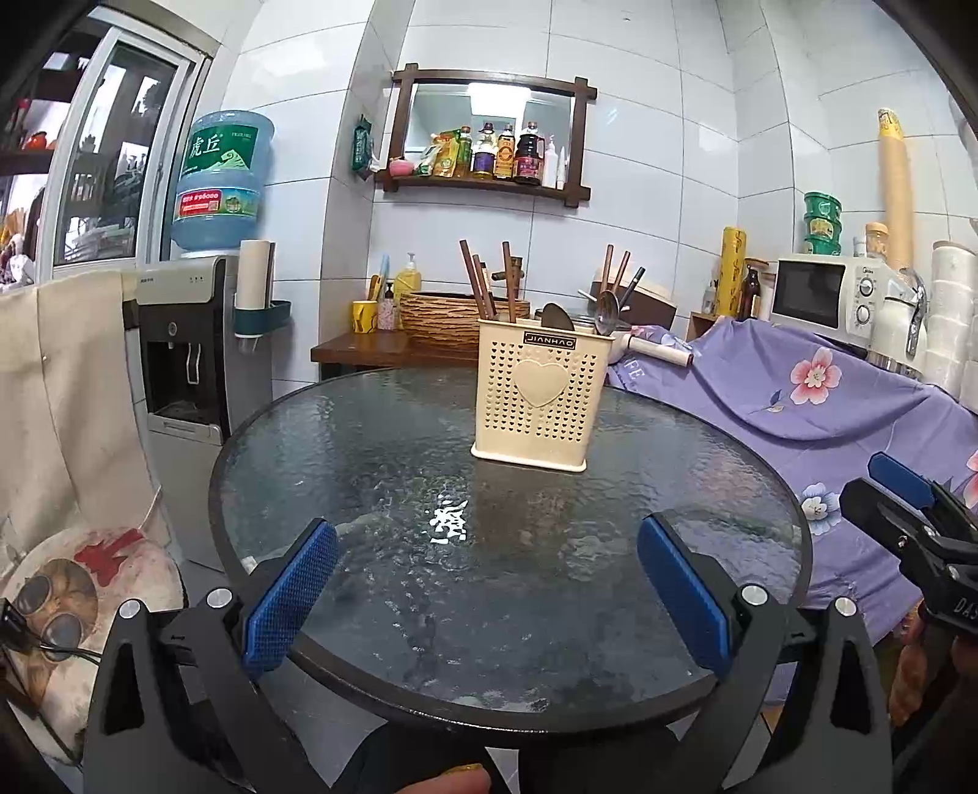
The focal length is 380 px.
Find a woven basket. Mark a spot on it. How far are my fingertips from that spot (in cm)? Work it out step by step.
Where the fingertips would meet: pixel (488, 508), depth: about 13.1 cm
Woven basket: pixel (433, 318), depth: about 95.6 cm
Ahead = object depth - fingertip depth = 95.6 - 13.1 = 82.5 cm
Right of the fingertips: about -14.6 cm
Down from the fingertips: about -27.7 cm
Straight-line distance = sqrt(ahead^2 + right^2 + down^2) = sqrt(82.5^2 + (-14.6)^2 + (-27.7)^2) = 88.2 cm
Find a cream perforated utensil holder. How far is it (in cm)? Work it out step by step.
Pixel: (541, 378)
Opposite edges: (477, 385), (598, 403)
Size in pixels = sqrt((598 - 477)^2 + (403 - 385)^2) = 122 px
True size: about 13.2 cm
Depth = focal length * true size / size in pixels = 380 * 13.2 / 122 = 41.1 cm
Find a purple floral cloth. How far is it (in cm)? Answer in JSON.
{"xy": [786, 384], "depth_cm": 76.1}
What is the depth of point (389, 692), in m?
0.151
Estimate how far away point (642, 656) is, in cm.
18.5
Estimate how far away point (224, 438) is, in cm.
78.8
